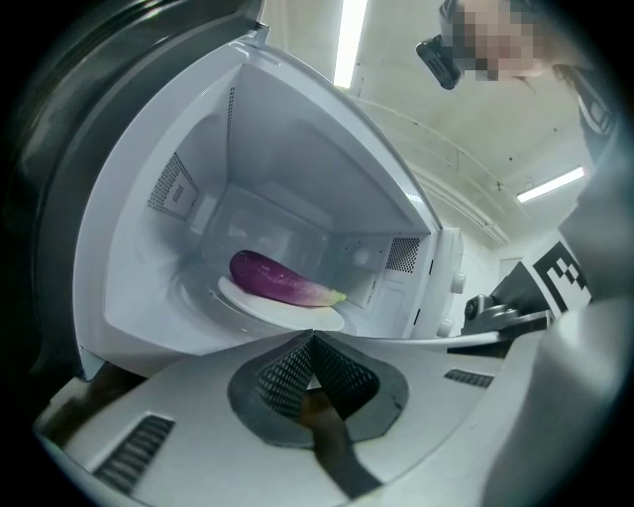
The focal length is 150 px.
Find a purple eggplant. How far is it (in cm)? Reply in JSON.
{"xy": [263, 277], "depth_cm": 15.4}
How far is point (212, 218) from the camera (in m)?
0.254
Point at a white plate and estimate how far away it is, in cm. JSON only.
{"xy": [291, 317], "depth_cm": 14.4}
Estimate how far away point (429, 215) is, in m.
0.176
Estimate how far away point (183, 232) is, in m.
0.188
